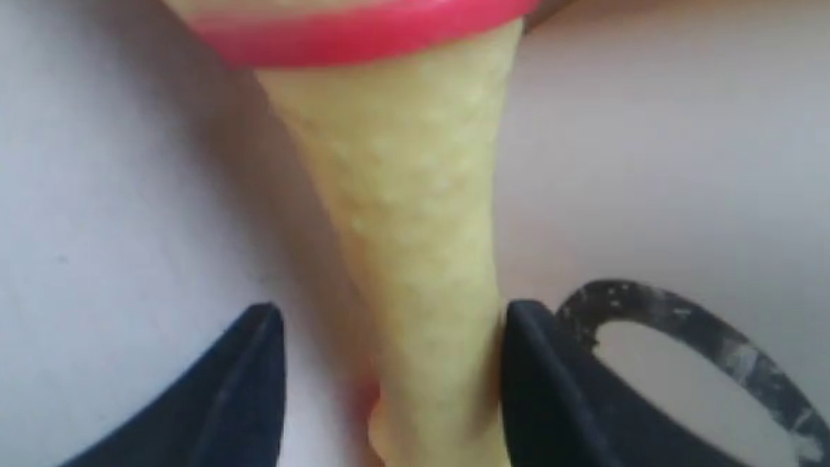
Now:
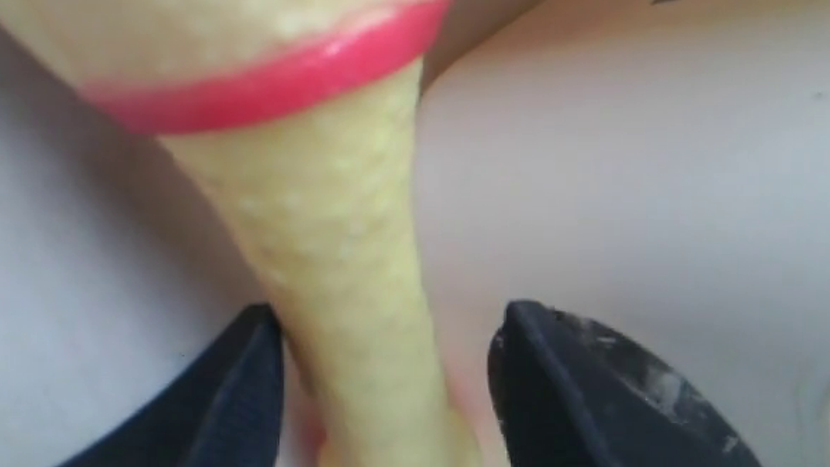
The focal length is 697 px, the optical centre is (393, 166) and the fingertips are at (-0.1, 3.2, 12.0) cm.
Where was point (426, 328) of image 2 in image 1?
[492, 296]
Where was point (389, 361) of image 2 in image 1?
[454, 323]
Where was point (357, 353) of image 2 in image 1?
[424, 312]
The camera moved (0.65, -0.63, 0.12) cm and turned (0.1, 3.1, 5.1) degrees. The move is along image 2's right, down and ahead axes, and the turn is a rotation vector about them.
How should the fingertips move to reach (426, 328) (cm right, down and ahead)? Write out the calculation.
In image 1: (492, 296)
Lens distortion: small
Without the rotation = (492, 296) rotated by (-0.1, -3.1, -5.1) degrees = (465, 289)
Shift in x = 465 - 426 = 39 px
Pixels from centre = 465 - 393 = 72 px
Depth = (focal length * move right - pixels from centre * move ahead) / shift = (697 * 0.65 - 72 * 0.12) / 39 = (453.05 - 8.64) / 39 = 444.41 / 39 = 11.4 cm
Right of the camera = (x - centre x) * depth / focal length = (426 - 393) * 11.4 / 697 = 0.5 cm
Down from the camera = (y - centre y) * depth / focal length = (328 - 166) * 11.4 / 697 = 2.6 cm
From the fingertips = (right, down, depth) - fingertips = (0.5, 2.6, 11.4) - (-0.1, 3.2, 12.0) = (0.6, -0.6, -0.6) cm
Between the fingers? yes
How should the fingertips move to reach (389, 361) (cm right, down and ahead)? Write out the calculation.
In image 1: (454, 323)
Lens distortion: small
Without the rotation = (454, 323) rotated by (-0.1, -3.1, -5.1) degrees = (430, 319)
Shift in y = 319 - 361 = -42 px
Pixels from centre = 319 - 166 = 153 px
Depth = (focal length * move down - pixels from centre * move ahead) / shift = (697 * (-0.63) - 153 * 0.12) / (-42) = (-439.11 - 18.36) / (-42) = -457.47 / (-42) = 10.9 cm
Right of the camera = (x - centre x) * depth / focal length = (389 - 393) * 10.9 / 697 = -0.1 cm
Down from the camera = (y - centre y) * depth / focal length = (361 - 166) * 10.9 / 697 = 3.0 cm
From the fingertips = (right, down, depth) - fingertips = (-0.1, 3.0, 10.9) - (-0.1, 3.2, 12.0) = (0.0, -0.2, -1.1) cm
Between the fingers? yes
